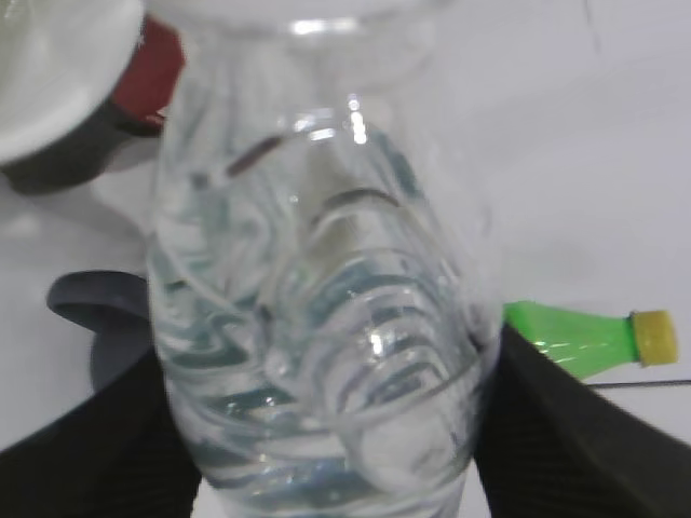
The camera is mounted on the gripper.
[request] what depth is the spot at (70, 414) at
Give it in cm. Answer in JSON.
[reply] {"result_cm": 7.9}
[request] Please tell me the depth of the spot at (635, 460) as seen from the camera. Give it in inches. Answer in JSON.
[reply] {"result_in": 2.5}
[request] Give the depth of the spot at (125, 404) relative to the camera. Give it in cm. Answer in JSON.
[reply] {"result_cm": 8.1}
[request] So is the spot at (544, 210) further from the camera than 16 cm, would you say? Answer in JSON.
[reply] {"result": true}
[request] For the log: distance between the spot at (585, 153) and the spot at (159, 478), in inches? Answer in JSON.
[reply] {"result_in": 15.8}
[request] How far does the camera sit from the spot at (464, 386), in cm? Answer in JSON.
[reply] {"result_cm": 11.3}
